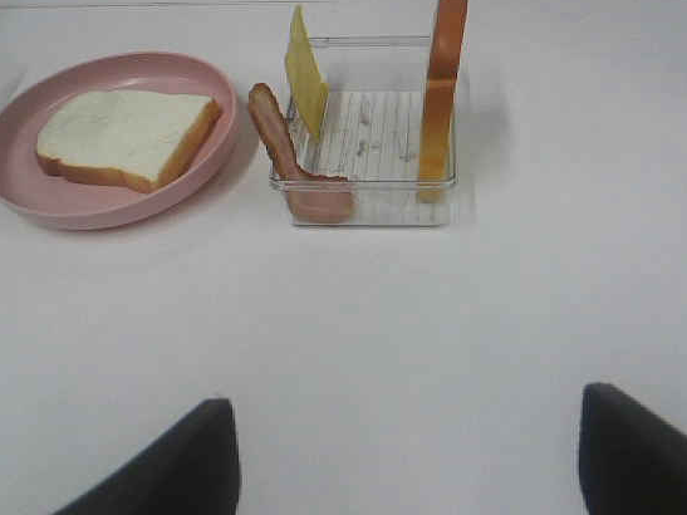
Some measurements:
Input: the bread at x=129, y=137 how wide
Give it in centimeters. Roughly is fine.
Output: Maybe 13 cm.
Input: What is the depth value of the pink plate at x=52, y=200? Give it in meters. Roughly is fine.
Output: Roughly 0.49 m.
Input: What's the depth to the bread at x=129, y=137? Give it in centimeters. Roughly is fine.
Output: Close to 50 cm.
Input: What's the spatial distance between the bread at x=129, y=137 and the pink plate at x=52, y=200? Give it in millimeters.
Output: I'd say 76 mm.
